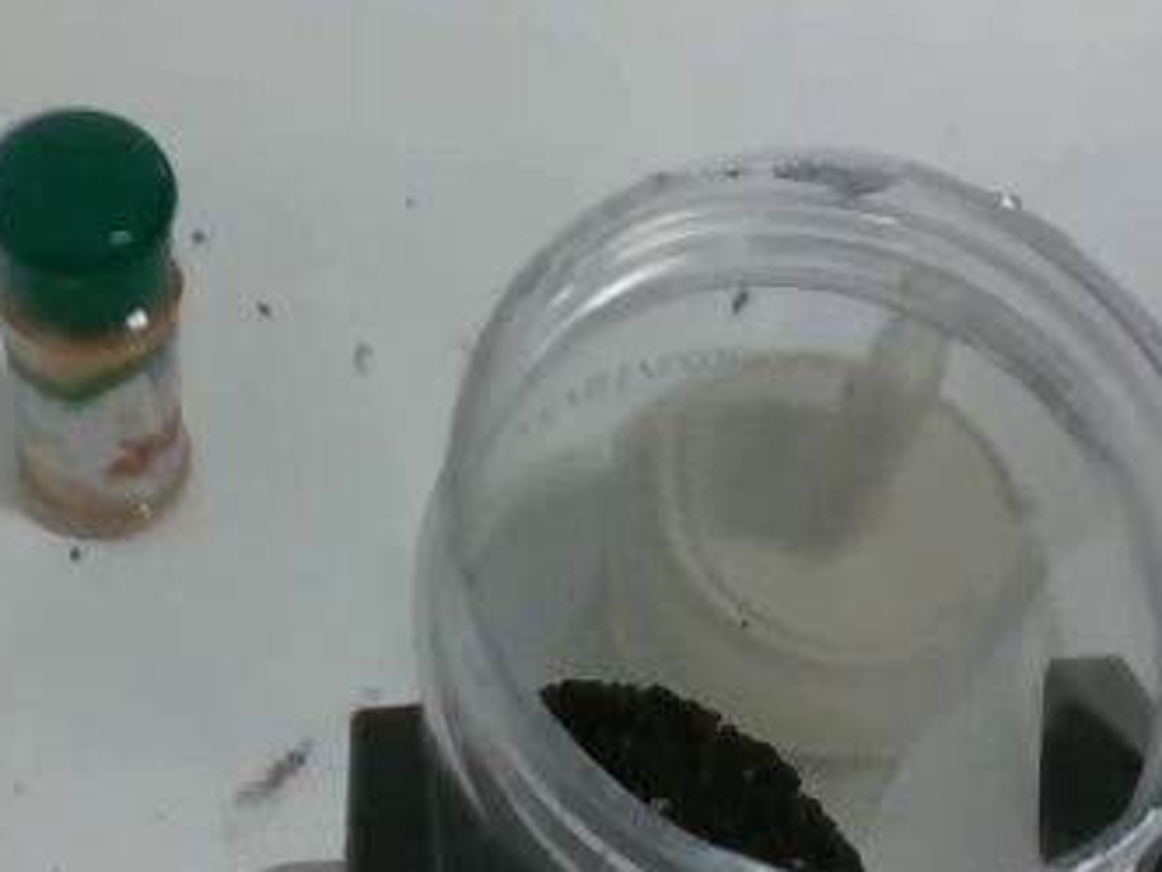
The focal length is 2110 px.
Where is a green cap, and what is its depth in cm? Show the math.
Position in the image: (75, 187)
Opposite edges: (60, 328), (88, 109)
Size in the image = √((88 − 60)² + (328 − 109)²) = 221 px
Physical size ≈ 4.1 cm
Distance from the camera = focal length × physical size ÷ size in the image = 2110 × 4.1 ÷ 221 = 39.1 cm
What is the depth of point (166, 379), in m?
0.426
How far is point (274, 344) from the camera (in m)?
0.493
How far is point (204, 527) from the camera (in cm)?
46.7
